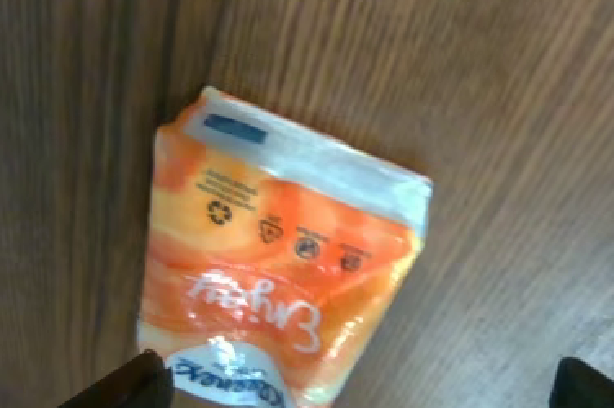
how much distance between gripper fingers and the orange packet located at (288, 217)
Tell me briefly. 34mm, roughly.
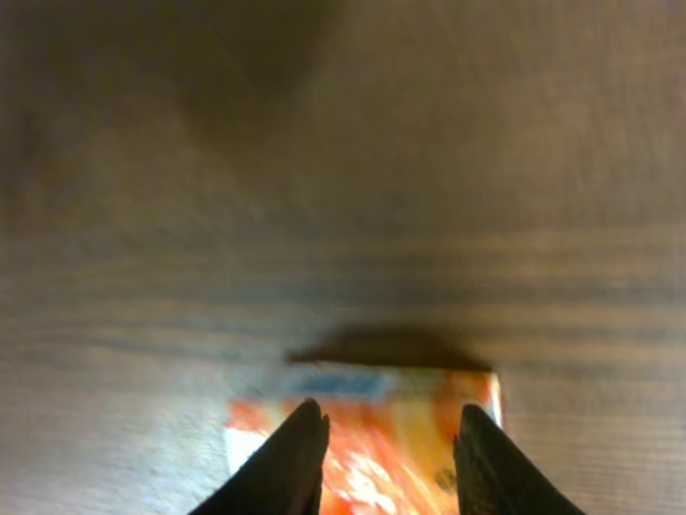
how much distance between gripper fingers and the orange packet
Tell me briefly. 18mm, roughly.
